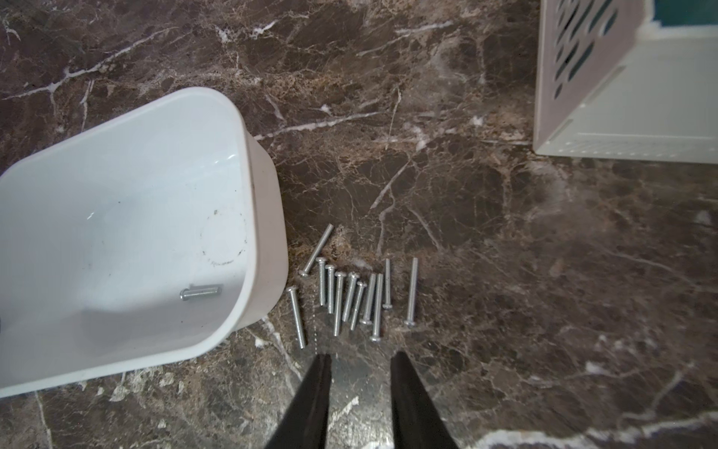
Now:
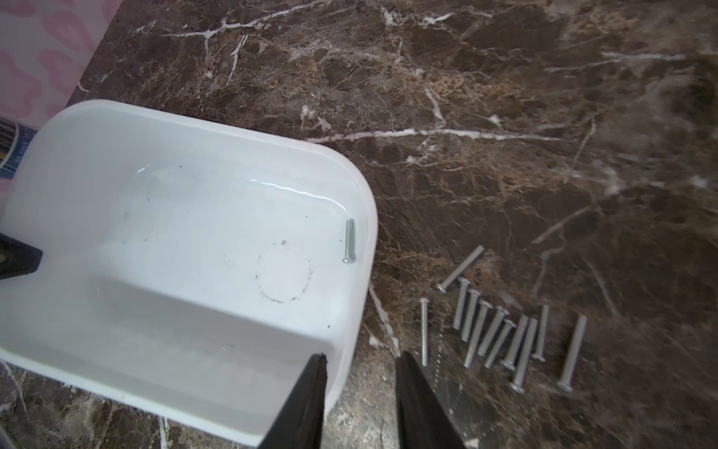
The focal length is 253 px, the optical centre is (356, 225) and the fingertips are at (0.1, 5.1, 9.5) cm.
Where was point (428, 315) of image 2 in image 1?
[298, 302]
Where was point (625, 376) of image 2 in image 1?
[454, 297]
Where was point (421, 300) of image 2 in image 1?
[290, 289]
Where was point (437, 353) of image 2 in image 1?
[313, 332]
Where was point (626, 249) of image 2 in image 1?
[438, 191]
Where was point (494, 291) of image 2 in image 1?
[349, 260]
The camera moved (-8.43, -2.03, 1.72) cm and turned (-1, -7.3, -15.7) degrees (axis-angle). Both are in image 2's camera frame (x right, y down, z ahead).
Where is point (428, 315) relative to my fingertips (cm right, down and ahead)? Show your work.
In image 1: (298, 302)
Lens distortion: small
Corrected for the turn = (298, 302) rotated by (1, 7.3, 15.7) degrees = (314, 282)
Shift in x = 314 - 428 = -114 px
Pixels from centre = 314 - 356 = -42 px
Depth = (focal length · move right - pixels from centre · move ahead) / shift = (253 · (-8.43) - (-42) · 1.72) / (-114) = (-2132.79 - (-72.24)) / (-114) = -2060.55 / (-114) = 18.1 cm
Right of the camera ≈ 5.2 cm
Down from the camera ≈ 6.1 cm
From the fingertips = (right, down, depth) - fingertips = (5.2, 6.1, 18.1) - (0.1, 5.1, 9.5) = (5.1, 1.0, 8.6) cm
Would closing now pinch that exact spot? no
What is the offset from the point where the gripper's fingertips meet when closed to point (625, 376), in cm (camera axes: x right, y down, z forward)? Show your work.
In image 1: (454, 297)
Lens distortion: small
Corrected for the turn = (454, 297) rotated by (1, 7.3, 15.7) degrees = (468, 326)
Shift in x = 468 - 625 = -157 px
Pixels from centre = 468 - 356 = 112 px
Depth = (focal length · move right - pixels from centre · move ahead) / shift = (253 · (-8.43) - 112 · 1.72) / (-157) = (-2132.79 - 192.64) / (-157) = -2325.43 / (-157) = 14.8 cm
Right of the camera ≈ 15.8 cm
Down from the camera ≈ 8.3 cm
From the fingertips = (right, down, depth) - fingertips = (15.8, 8.3, 14.8) - (0.1, 5.1, 9.5) = (15.7, 3.2, 5.3) cm
Would closing now pinch that exact spot? no
